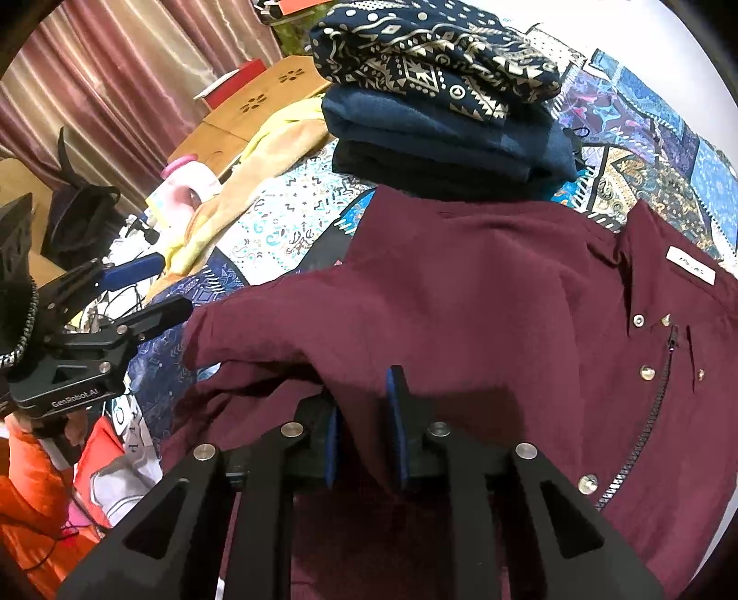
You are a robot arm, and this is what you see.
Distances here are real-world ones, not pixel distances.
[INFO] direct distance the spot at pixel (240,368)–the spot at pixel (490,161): 25.2 cm
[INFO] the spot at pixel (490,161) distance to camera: 20.3 cm
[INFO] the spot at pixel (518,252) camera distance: 15.5 cm
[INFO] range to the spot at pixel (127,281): 16.2 cm
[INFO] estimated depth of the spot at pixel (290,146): 33.0 cm
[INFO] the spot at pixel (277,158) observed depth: 33.3 cm
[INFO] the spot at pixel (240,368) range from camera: 17.3 cm
